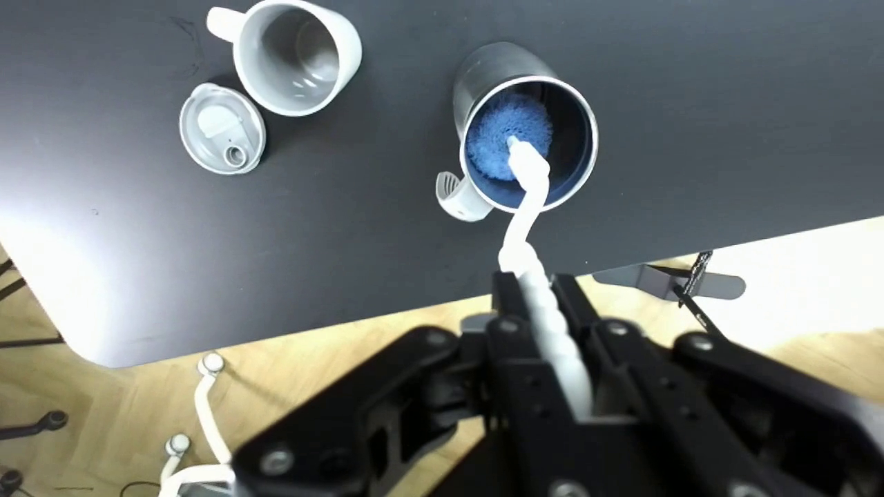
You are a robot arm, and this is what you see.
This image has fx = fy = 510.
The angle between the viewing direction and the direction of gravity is 25 deg.
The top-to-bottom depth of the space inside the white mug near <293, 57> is 13 cm.
